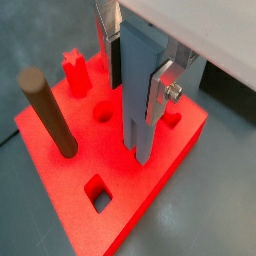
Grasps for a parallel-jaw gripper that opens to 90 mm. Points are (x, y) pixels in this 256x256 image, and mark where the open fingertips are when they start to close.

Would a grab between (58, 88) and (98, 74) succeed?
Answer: Yes

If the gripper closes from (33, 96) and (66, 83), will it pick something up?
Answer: No

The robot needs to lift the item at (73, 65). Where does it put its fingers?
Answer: [[61, 84], [93, 70]]

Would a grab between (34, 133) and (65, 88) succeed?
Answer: Yes

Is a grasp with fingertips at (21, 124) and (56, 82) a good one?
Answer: Yes

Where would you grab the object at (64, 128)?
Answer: [[28, 125], [60, 88]]

